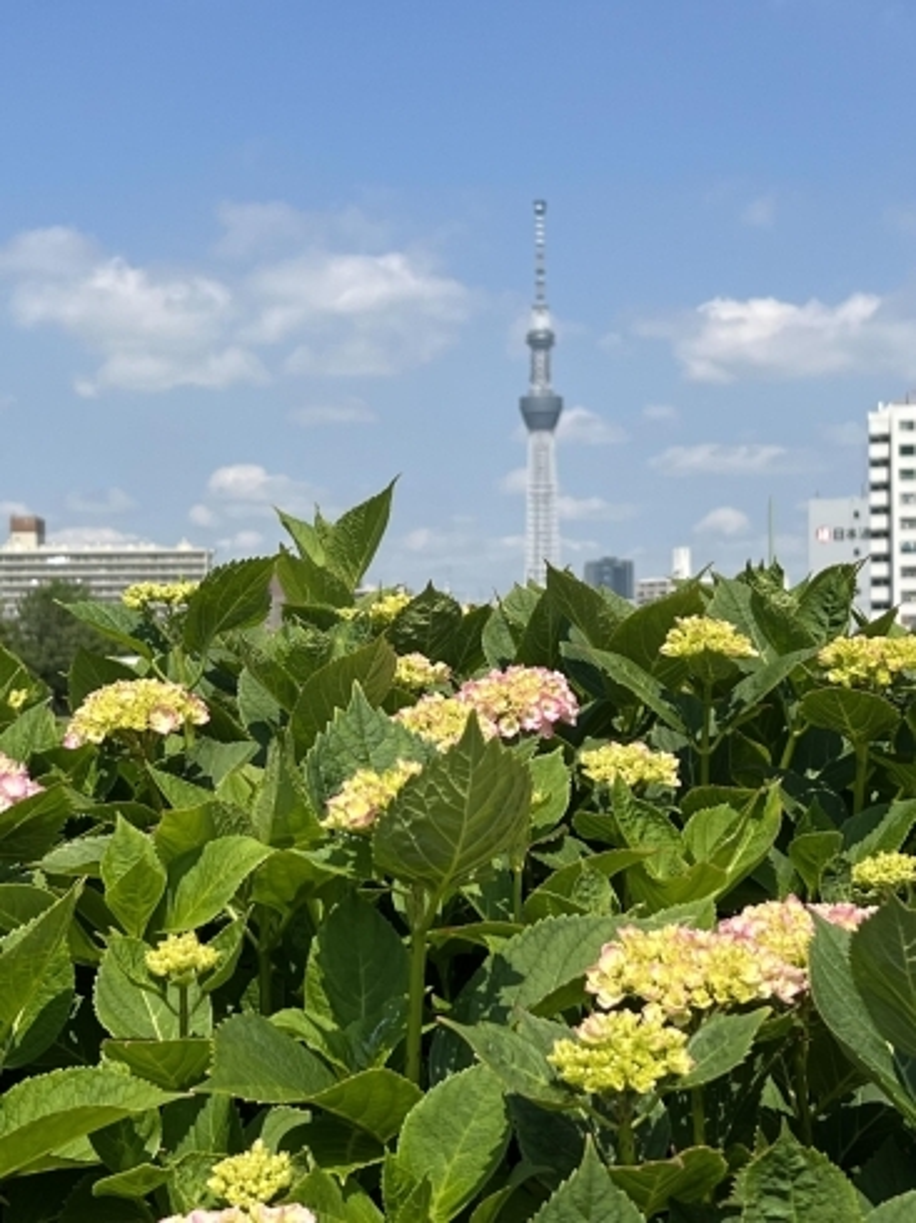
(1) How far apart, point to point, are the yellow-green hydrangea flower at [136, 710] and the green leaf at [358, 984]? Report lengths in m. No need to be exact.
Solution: 0.51 metres
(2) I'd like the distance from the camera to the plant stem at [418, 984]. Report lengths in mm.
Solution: 1552 millimetres
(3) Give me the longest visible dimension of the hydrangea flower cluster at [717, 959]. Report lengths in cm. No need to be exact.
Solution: 19 centimetres
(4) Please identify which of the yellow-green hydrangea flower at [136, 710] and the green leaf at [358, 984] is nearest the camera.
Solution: The green leaf
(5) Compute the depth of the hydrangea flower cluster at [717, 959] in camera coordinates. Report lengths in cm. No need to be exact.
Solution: 149 centimetres
